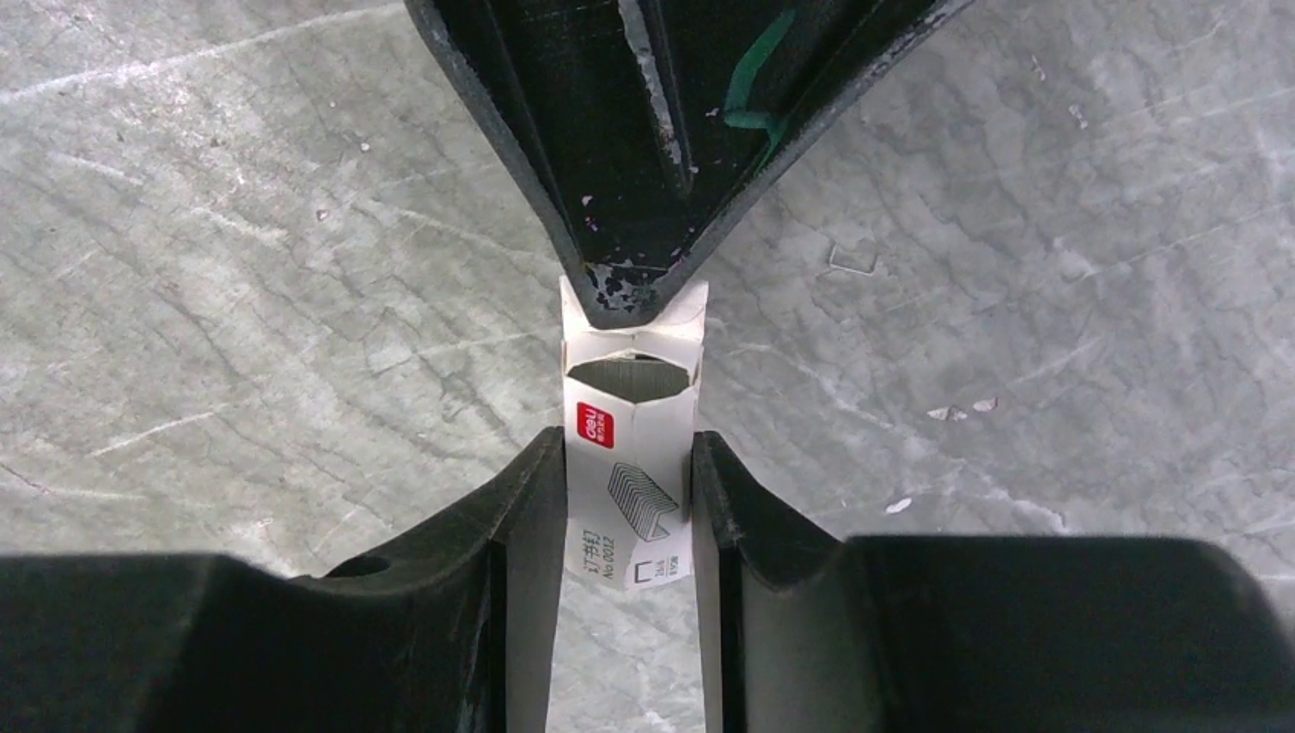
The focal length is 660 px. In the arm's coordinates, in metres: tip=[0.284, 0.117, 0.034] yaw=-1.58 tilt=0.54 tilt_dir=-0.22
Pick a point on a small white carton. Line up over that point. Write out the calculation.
Small white carton: pixel (629, 475)
Going straight down, the gripper lands at: (633, 446)
Offset right in the picture ≈ -0.002 m
Offset up in the picture ≈ 0.003 m
Picture right, in the arm's axes = (cos(yaw), sin(yaw)) = (cos(-1.58), sin(-1.58)) = (-0.009, -1.000)
Picture up, in the arm's axes = (-sin(yaw), cos(yaw)) = (1.000, -0.009)
Move = offset right * picture right + offset up * picture up = -0.002 * (-0.009, -1.000) + 0.003 * (1.000, -0.009) = (0.003, 0.002) m
New position = tip + move = (0.284, 0.117) + (0.003, 0.002) = (0.287, 0.119) m
Distance to move = sqrt(0.003^2 + 0.002^2) = 0.004 m
Lined up already (within 0.02 m)? 0.004 < 0.02, so yes
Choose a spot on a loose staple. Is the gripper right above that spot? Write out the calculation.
Loose staple: pixel (852, 260)
Going straight down, the gripper lands at: (633, 446)
Offset right in the picture ≈ 0.060 m
Offset up in the picture ≈ 0.036 m
Picture right, in the arm's axes = (cos(yaw), sin(yaw)) = (cos(-1.58), sin(-1.58)) = (-0.009, -1.000)
Picture up, in the arm's axes = (-sin(yaw), cos(yaw)) = (1.000, -0.009)
Move = offset right * picture right + offset up * picture up = 0.060 * (-0.009, -1.000) + 0.036 * (1.000, -0.009) = (0.035, -0.060) m
New position = tip + move = (0.284, 0.117) + (0.035, -0.060) = (0.319, 0.057) m
Distance to move = sqrt(0.035^2 + (-0.060)^2) = 0.069 m
Lined up (within 0.02 m)? 0.069 >= 0.02, so no
